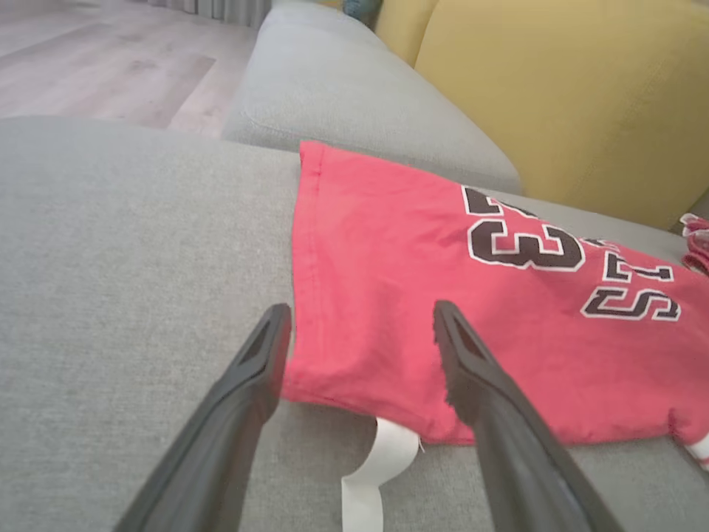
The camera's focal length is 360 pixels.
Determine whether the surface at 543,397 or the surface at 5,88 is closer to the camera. surface at 543,397
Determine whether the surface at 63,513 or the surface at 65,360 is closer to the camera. surface at 63,513
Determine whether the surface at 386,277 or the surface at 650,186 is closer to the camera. surface at 386,277
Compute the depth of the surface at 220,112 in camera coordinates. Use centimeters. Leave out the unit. 147.5
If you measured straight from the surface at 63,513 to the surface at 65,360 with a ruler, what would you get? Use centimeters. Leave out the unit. 6.7
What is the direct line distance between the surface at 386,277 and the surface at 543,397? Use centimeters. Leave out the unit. 12.0
